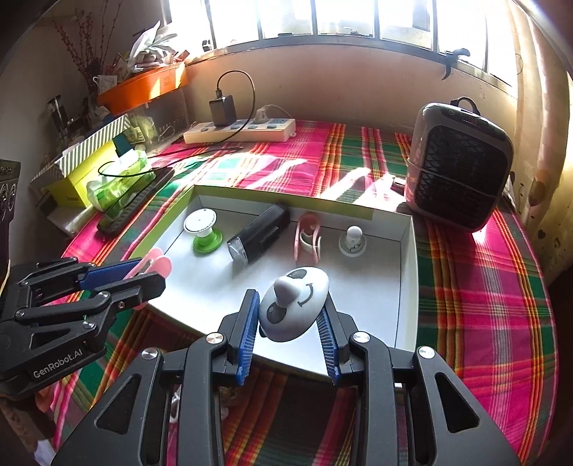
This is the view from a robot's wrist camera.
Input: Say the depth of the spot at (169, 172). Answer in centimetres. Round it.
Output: 32 cm
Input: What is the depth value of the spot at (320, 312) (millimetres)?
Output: 100 mm
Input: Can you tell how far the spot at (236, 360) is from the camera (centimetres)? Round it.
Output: 7 cm
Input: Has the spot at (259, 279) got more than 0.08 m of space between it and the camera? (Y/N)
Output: Y
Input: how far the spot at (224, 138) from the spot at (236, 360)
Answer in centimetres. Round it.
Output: 44 cm
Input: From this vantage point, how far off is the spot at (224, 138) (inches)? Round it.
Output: 16 in
